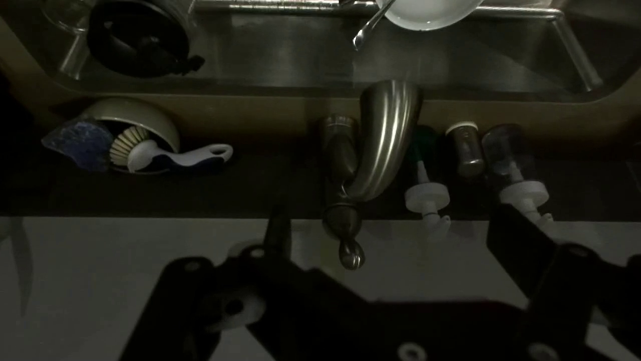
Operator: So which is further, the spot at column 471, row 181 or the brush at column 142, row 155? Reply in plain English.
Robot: I think the spot at column 471, row 181.
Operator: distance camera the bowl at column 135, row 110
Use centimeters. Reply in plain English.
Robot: Somewhere near 46.6 cm.
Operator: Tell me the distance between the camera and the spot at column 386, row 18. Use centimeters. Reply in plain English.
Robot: The spot at column 386, row 18 sits about 57.7 cm away.
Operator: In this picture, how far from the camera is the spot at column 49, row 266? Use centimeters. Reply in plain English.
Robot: 51.0 cm or so.
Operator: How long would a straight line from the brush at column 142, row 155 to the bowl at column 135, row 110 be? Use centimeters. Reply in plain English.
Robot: I'd say 6.0 cm.
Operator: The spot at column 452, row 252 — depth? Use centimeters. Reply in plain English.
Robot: Roughly 55.3 cm from the viewpoint.
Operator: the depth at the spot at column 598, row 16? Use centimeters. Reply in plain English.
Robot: Depth: 52.6 cm.
